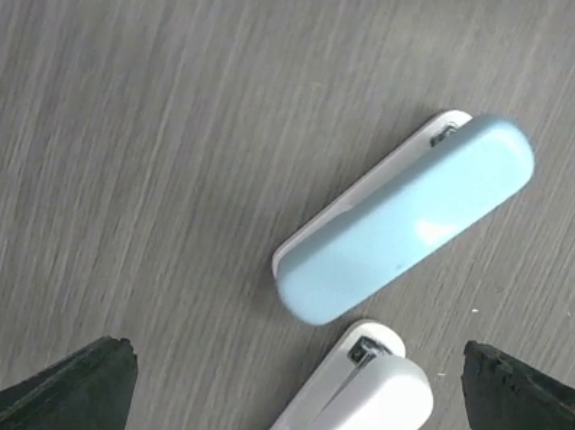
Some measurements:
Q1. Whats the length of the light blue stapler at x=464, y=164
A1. It comes to about 10.1 centimeters.

